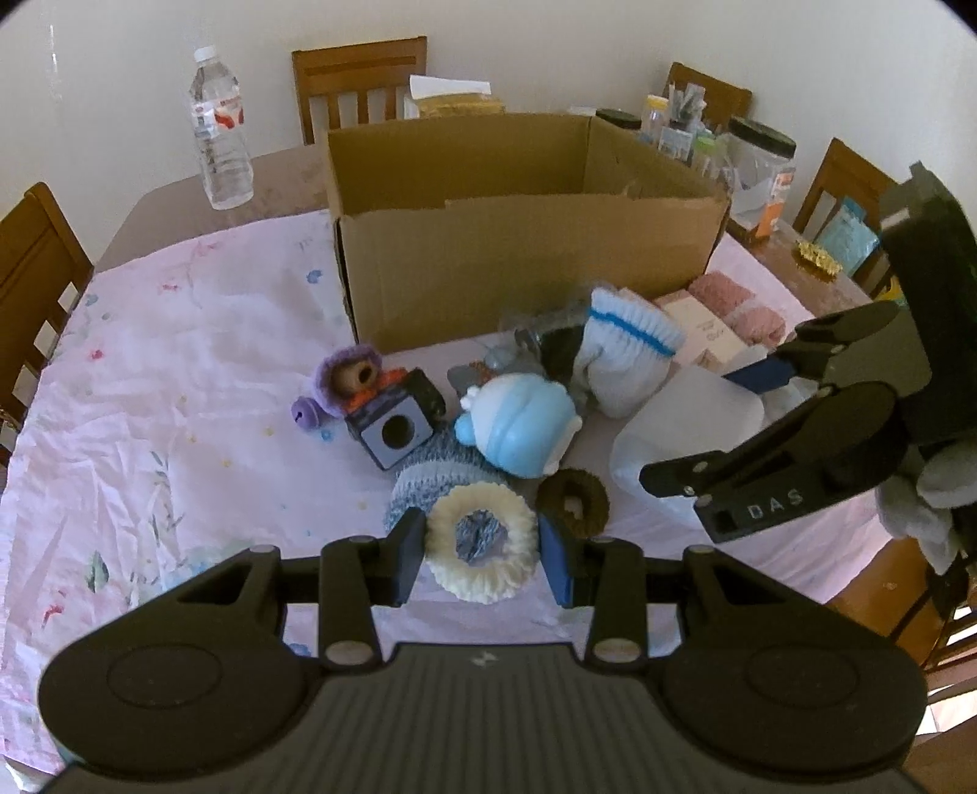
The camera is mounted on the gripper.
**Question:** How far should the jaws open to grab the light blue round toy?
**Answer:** roughly 5.3 cm

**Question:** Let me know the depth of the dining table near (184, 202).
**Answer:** roughly 49.3 cm

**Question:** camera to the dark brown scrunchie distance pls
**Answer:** roughly 23.8 cm

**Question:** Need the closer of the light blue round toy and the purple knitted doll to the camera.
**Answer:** the light blue round toy

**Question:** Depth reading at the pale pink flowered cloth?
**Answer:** roughly 27.8 cm

